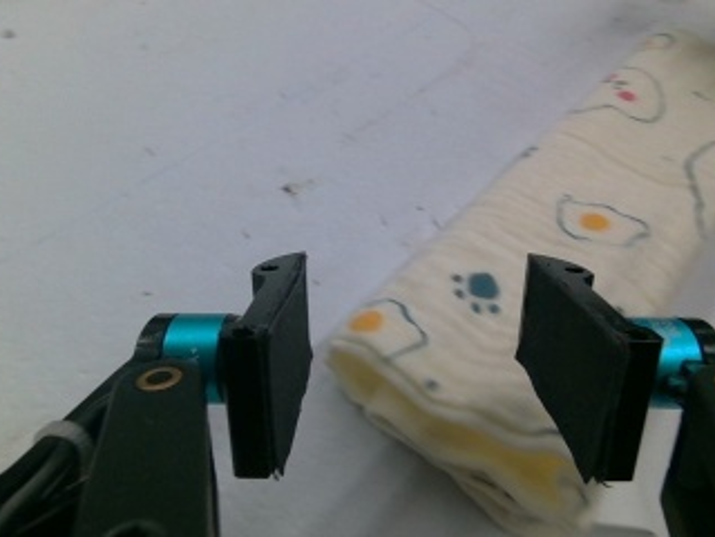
The depth of the spot at (117, 41) is 23.1 centimetres.
The depth of the spot at (579, 368) is 8.0 centimetres.
The depth of the spot at (702, 119) is 22.2 centimetres.
